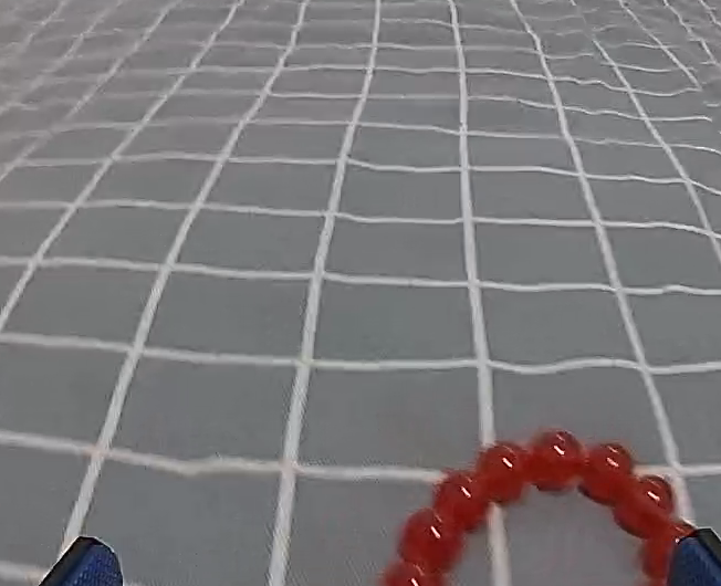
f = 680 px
Query: Which of the spot at pixel (535, 144) or the spot at pixel (335, 309) is the shorter distance from the camera?
Result: The spot at pixel (335, 309), I think.
Query: Camera-wise, the spot at pixel (683, 575) or the spot at pixel (21, 170), which is closer?
Result: The spot at pixel (683, 575) is closer to the camera.
Query: How much farther into the scene does the spot at pixel (283, 383) lie than the spot at pixel (400, 506)? I need it in meters.
Result: 0.030 m more distance.
Query: Say whether the spot at pixel (127, 125) is located less than 0.7 m from the camera that shot this. True or false?
Result: True
Query: If you stretched a string from the spot at pixel (335, 309) straight to the spot at pixel (21, 170), how long would it be? I need it in meters.
Result: roughly 0.171 m
